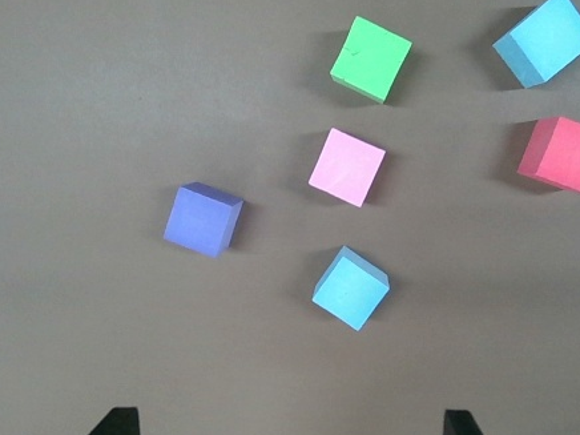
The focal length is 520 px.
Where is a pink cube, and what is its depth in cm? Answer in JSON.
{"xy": [566, 153], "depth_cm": 50.9}
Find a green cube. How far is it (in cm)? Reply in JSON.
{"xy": [370, 59], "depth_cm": 50.0}
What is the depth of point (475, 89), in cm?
55.9
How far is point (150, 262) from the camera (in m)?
0.61
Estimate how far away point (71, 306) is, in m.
0.63
